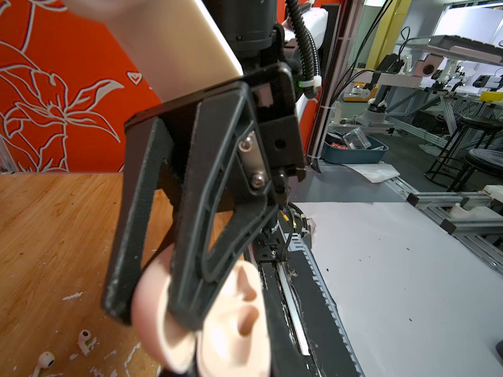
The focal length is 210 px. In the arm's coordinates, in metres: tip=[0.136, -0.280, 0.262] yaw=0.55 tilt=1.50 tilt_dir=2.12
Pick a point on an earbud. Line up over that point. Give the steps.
Earbud: at (85, 334)
Spot straight below the gripper: (230, 301)
Error right in the picture: about -0.201 m
Error up in the picture: about 0.097 m, ignoring height (the point only appears below the landing spot because of the viewpoint)
Picture right, in the arm's axes = (cos(yaw), sin(yaw)) = (cos(0.55), sin(0.55)) = (0.853, 0.523)
Picture up, in the arm's axes = (-sin(yaw), cos(yaw)) = (-0.523, 0.853)
Move = error right * picture right + error up * picture up = -0.201 * (0.853, 0.523) + 0.097 * (-0.523, 0.853) = (-0.222, -0.022) m
Goal = tip + move = (0.136, -0.280) + (-0.222, -0.022) = (-0.086, -0.302) m
Distance to move = sqrt((-0.222)^2 + (-0.022)^2) = 0.223 m
Lined up to begin with (within 0.02 m)? 0.223 >= 0.02, so no
